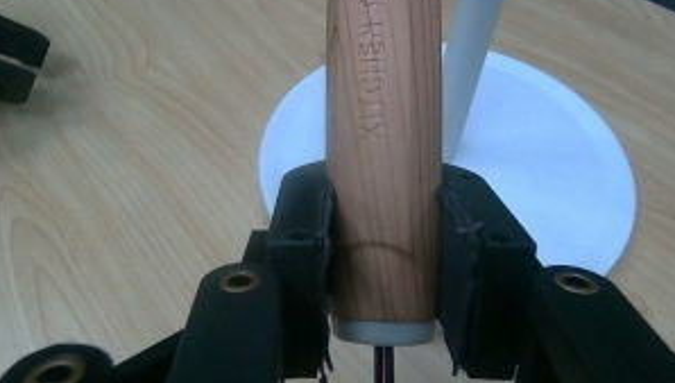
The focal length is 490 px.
Query: does the point at [23, 264] exceed 11 cm in distance from the camera
Yes or no?
Result: Yes.
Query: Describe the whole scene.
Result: A black gripper holds a utensil by its wooden handle, which has lettering pressed into it. Behind it, a round white base with a pale pole sits on a light wood-grain surface.
Query: From where this photo was taken, how far away is the point at [592, 146]?
Result: 28.4 cm.
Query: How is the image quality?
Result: Slightly soft and low resolution.
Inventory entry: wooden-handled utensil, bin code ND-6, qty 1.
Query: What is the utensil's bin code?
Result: The utensil's bin code is ND-6.
Query: How far into the scene is the smooth wooden handle at [383, 116], counting from the camera?
Result: 9.1 cm.
Query: camera to the point at [442, 313] distance pls
Result: 9.2 cm.
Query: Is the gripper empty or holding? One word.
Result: Holding
